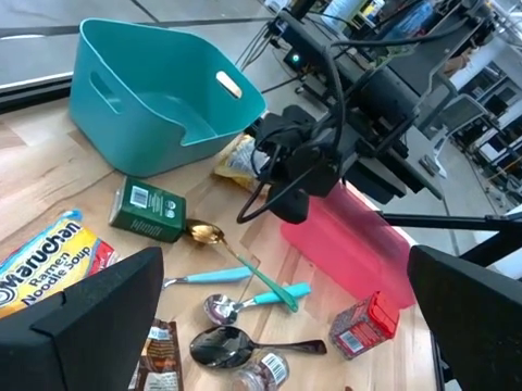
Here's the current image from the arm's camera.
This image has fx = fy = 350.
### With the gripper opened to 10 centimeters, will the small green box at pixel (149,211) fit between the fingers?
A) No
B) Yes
B

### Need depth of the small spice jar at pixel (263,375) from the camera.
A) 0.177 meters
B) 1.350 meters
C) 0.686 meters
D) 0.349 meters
D

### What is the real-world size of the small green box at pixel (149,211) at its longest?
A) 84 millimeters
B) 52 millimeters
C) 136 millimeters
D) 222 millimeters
A

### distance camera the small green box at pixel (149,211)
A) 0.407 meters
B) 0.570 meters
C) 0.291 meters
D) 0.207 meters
A

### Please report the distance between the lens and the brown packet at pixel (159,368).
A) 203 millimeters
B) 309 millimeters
B

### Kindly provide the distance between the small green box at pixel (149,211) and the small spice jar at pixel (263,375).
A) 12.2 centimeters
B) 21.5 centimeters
B

